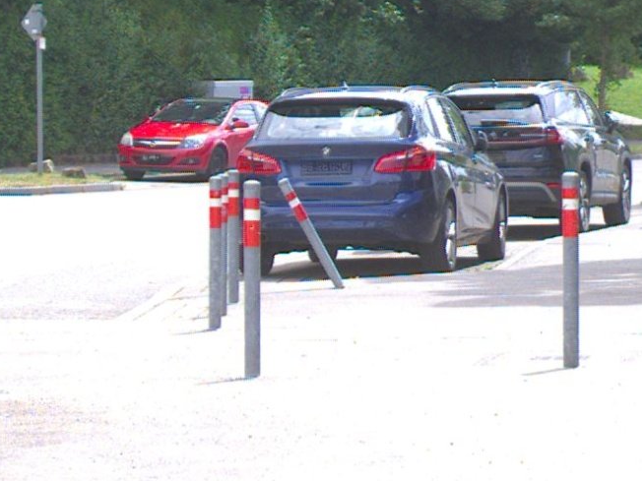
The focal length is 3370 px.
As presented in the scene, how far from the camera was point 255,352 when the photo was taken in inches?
736

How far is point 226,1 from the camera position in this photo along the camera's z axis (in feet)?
220

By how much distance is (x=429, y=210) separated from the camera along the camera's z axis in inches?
1073

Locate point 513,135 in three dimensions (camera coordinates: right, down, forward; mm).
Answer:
(1689, -918, 29548)

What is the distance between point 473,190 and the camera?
90.9 feet

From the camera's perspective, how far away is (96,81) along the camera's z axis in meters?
61.0

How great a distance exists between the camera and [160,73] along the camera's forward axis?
207 ft

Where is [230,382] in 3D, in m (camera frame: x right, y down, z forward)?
(-0.43, 0.67, 16.13)

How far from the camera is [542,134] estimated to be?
115ft

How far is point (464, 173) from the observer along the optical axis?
2748 centimetres

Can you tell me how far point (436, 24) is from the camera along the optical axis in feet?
249
